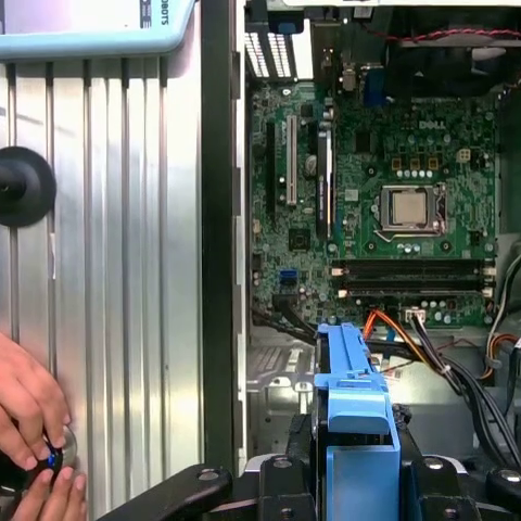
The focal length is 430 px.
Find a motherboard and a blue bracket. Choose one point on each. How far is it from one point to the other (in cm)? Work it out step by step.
Motherboard: pixel (372, 198), depth ≈ 42.8 cm
Blue bracket: pixel (363, 472), depth ≈ 12.1 cm
Gap in the image plane ≈ 13.2 cm
Depth gap = 42.8 − 12.1 = 30.7 cm
Straight-line distance = √(gap in the image plane² + depth gap²) = √(13.2² + 30.7²) = 33.4 cm
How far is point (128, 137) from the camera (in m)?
0.446
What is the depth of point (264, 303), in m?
0.427
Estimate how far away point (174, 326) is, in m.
0.450
